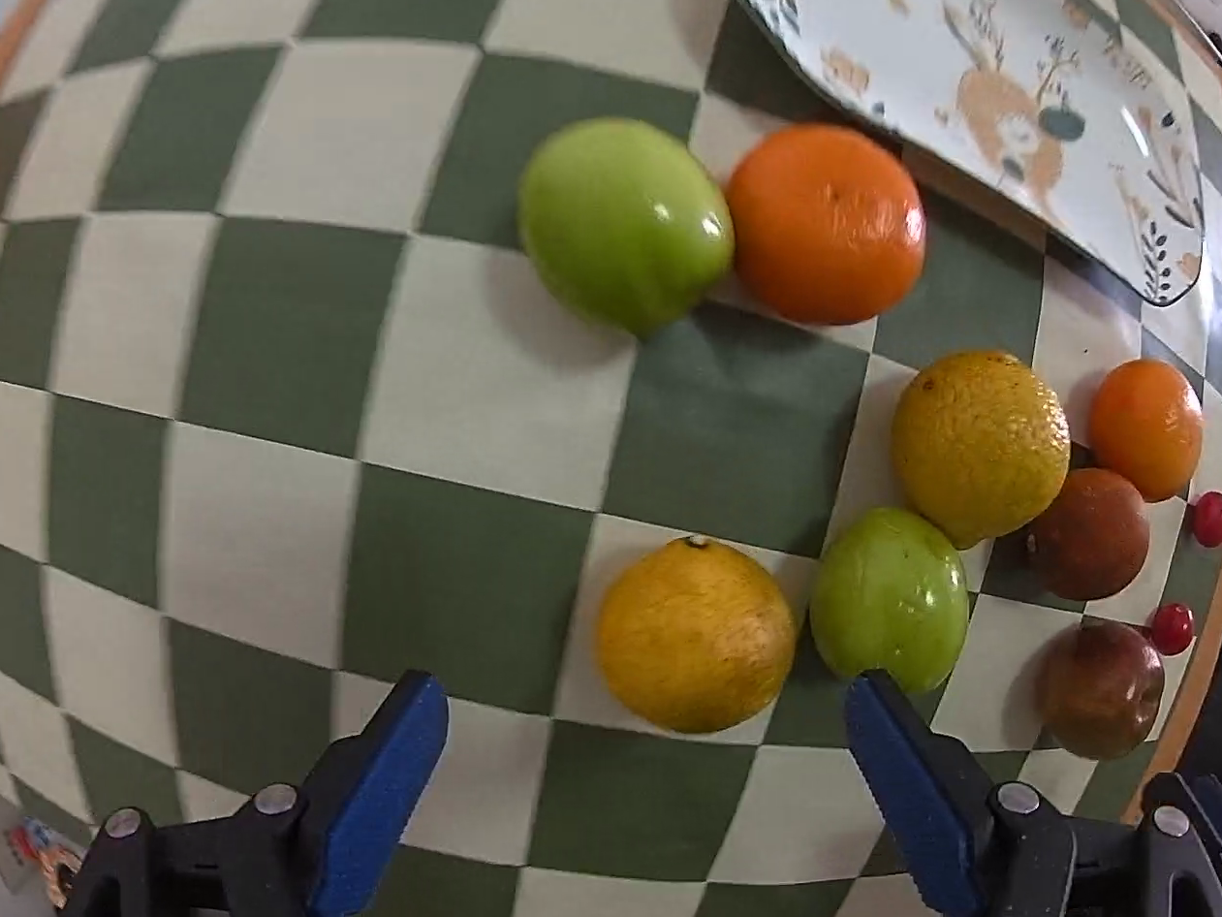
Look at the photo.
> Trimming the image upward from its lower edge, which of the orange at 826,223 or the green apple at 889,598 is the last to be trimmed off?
The orange
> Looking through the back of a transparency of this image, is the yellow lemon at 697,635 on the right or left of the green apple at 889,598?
Right
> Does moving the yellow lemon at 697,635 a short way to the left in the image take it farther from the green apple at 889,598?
Yes
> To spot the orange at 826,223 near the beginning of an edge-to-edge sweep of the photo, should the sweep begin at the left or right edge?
Right
